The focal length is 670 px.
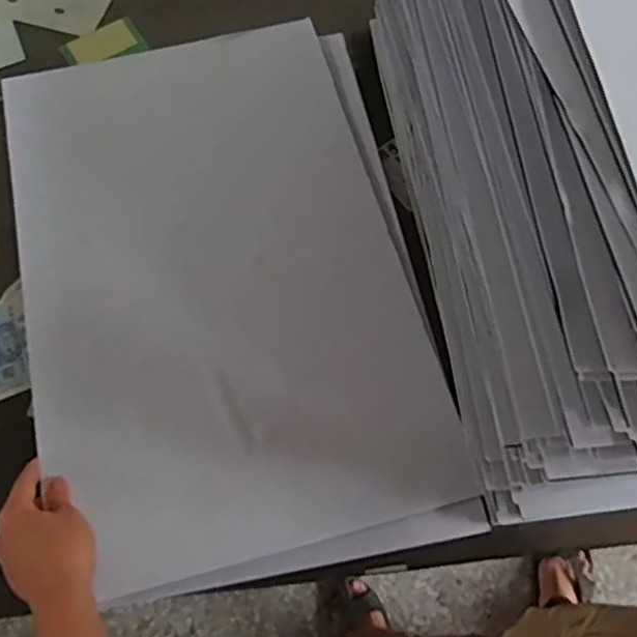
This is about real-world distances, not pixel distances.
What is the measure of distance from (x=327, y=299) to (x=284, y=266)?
0.192 ft

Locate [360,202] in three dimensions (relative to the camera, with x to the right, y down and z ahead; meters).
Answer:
(0.047, -0.129, 0.739)

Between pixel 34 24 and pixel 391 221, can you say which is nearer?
pixel 391 221

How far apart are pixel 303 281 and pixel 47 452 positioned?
0.300m

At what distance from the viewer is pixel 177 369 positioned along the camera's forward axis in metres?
0.646

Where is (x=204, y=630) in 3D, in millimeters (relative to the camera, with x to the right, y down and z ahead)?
(-218, 581, 1329)

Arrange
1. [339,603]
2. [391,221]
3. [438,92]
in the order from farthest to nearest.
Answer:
[339,603], [391,221], [438,92]

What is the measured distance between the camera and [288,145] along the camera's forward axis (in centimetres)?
76.6

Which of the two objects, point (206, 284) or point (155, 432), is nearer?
point (155, 432)

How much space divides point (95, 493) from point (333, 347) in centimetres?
26.2

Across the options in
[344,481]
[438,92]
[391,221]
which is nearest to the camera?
[438,92]

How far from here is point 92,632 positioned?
0.495 meters

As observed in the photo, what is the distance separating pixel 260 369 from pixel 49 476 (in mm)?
215

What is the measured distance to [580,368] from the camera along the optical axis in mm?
391

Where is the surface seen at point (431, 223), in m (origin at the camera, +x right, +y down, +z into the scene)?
(0.112, -0.096, 0.671)

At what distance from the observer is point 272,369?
67.4 cm

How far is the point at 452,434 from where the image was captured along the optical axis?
0.669 meters

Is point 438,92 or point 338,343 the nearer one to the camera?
point 438,92

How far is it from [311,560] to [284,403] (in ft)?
0.458

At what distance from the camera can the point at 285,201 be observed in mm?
740

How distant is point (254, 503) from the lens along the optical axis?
622 mm

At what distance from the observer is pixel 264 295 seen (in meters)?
0.703

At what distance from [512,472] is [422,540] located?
0.406 feet
